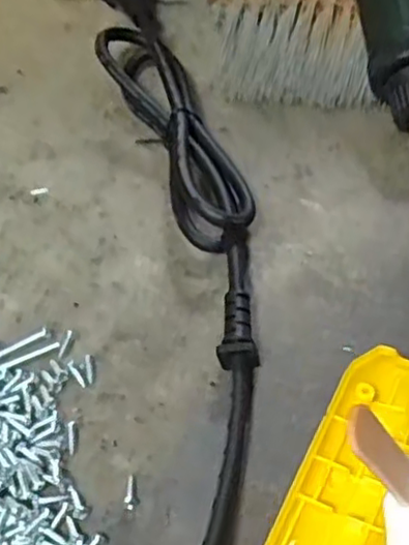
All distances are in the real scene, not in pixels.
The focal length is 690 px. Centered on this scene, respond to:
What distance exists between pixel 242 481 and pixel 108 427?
64mm

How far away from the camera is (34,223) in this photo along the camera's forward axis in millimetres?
376

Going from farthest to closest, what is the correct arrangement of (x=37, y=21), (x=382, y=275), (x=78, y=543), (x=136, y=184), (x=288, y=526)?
(x=37, y=21) → (x=136, y=184) → (x=382, y=275) → (x=78, y=543) → (x=288, y=526)

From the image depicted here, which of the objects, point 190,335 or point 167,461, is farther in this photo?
point 190,335

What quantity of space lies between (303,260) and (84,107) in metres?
0.171

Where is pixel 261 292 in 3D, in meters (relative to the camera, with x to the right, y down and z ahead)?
(0.027, 0.010, 0.326)

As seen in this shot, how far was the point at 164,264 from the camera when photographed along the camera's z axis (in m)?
0.348

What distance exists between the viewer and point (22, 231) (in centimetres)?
37.4

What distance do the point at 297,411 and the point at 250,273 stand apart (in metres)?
0.077

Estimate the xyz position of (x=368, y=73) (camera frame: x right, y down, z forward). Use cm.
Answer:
(8.8, -10.5, 37.9)

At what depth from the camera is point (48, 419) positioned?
297 mm

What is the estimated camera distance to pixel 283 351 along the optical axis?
0.306 metres

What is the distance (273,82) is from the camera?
1.314ft

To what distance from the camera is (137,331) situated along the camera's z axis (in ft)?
1.064

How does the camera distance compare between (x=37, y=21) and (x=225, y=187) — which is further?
(x=37, y=21)

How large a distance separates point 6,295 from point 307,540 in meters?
0.194

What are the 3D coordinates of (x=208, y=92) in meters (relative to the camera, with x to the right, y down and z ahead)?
(0.003, -0.102, 0.417)

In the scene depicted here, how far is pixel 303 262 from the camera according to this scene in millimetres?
335

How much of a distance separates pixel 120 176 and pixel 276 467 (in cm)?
18.8

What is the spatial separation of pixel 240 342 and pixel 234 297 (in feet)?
0.084

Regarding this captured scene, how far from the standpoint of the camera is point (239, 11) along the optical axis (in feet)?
1.450

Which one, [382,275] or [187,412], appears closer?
[187,412]

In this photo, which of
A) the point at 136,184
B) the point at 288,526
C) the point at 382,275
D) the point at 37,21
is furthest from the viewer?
the point at 37,21
